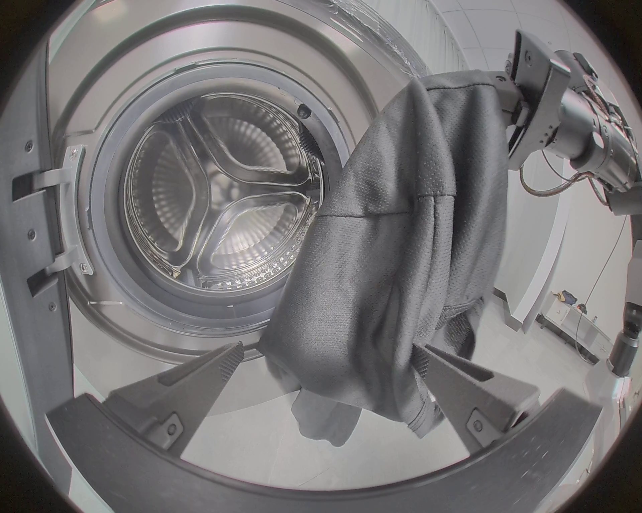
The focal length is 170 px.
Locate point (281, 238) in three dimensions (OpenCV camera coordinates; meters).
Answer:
(-0.127, -0.054, 0.550)

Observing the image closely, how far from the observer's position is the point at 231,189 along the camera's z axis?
0.393 metres

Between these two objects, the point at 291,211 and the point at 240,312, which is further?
the point at 291,211

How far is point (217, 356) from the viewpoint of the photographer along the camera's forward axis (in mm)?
72

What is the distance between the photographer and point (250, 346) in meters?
0.242

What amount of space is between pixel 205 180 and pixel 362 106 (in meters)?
0.372

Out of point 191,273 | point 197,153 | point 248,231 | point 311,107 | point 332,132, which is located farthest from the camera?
point 248,231

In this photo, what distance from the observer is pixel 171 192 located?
32.2 cm

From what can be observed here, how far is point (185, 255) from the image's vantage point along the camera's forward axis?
398 mm

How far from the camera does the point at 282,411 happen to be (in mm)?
359

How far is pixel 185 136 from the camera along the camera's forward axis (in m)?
0.288

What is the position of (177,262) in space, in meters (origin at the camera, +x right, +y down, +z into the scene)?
(-0.396, 0.019, 0.392)

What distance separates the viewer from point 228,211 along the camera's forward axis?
1.360ft

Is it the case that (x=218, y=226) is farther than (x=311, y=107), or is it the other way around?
(x=218, y=226)

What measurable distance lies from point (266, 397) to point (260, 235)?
1.448 feet

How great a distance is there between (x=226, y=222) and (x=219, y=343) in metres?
0.322

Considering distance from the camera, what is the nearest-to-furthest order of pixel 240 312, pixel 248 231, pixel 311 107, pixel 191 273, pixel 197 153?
pixel 311 107, pixel 240 312, pixel 197 153, pixel 191 273, pixel 248 231

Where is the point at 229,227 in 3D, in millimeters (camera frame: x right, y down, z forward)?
(-250, -76, 438)

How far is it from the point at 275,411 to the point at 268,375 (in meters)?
0.177

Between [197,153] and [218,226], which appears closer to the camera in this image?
[197,153]

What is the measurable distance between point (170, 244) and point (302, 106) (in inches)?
17.70

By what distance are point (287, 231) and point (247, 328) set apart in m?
0.374

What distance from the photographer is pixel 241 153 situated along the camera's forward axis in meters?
0.375
